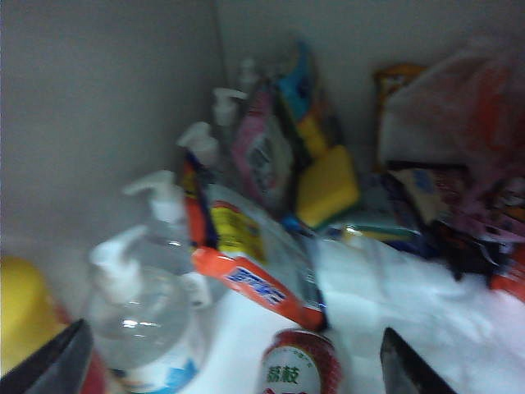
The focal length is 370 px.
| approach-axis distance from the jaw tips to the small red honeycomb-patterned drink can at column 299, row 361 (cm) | 10.8 |
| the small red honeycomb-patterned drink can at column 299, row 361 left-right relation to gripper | right |
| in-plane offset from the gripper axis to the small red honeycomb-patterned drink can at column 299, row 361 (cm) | right 3.0, then down 16.4 |
